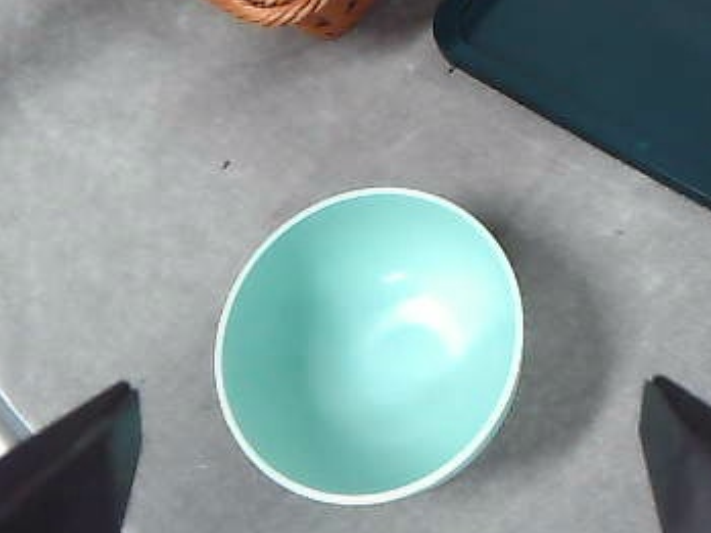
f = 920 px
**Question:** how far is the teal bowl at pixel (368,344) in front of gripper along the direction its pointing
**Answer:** 0.234 metres from the fingertips.

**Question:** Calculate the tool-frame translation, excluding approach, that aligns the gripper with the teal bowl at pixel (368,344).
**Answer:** Move the gripper 0.009 metres to the left and 0.129 metres down.

